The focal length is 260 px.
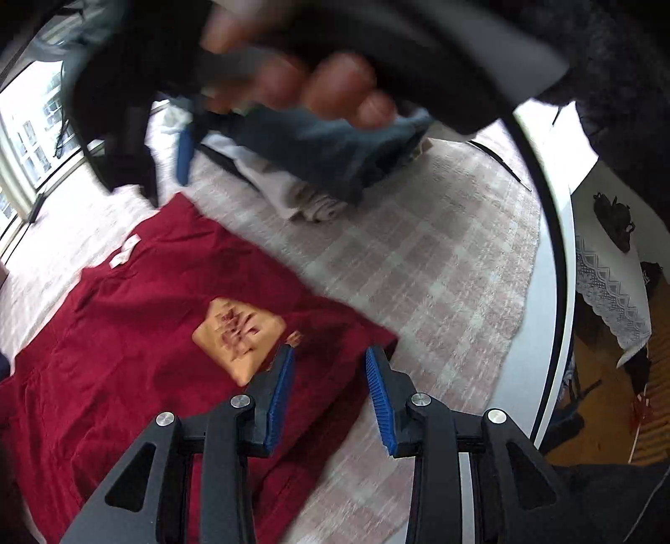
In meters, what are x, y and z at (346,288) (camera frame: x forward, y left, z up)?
(0.168, -0.009, -0.004)

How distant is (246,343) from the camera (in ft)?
0.443

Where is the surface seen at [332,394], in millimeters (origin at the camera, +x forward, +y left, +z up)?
(128, 0, -60)

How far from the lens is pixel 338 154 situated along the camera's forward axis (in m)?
0.117

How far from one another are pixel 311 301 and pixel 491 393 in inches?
5.37

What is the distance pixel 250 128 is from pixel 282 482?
0.200 meters

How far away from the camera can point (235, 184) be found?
0.708ft

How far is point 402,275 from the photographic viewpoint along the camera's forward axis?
6.89 inches

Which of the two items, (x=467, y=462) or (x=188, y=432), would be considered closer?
(x=188, y=432)

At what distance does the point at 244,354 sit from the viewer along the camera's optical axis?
0.133 metres

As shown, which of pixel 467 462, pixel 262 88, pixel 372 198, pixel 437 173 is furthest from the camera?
pixel 437 173

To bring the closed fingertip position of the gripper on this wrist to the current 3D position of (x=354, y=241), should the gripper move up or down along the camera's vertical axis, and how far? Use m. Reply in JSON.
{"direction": "up", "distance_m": 0.066}

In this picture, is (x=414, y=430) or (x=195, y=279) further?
(x=195, y=279)

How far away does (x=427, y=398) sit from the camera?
75mm

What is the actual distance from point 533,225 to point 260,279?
0.292m

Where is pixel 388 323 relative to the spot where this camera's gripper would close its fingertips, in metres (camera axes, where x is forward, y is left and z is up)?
(0.026, -0.036, 0.009)

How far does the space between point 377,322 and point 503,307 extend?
0.107 m

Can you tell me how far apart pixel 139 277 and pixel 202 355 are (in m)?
0.090

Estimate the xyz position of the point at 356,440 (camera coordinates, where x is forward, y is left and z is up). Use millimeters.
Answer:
(120, -13, -86)

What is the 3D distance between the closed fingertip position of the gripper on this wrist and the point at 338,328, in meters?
0.018

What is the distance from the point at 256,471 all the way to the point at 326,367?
0.072 metres

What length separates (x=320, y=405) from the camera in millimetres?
125

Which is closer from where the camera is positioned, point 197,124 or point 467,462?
point 467,462

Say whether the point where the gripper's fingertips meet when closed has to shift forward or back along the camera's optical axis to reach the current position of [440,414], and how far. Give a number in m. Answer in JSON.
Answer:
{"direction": "back", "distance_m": 0.064}

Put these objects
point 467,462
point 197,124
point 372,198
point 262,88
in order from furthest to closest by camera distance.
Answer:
point 372,198
point 197,124
point 467,462
point 262,88

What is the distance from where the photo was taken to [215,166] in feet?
0.763

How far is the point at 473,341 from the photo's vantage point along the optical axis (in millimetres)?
152
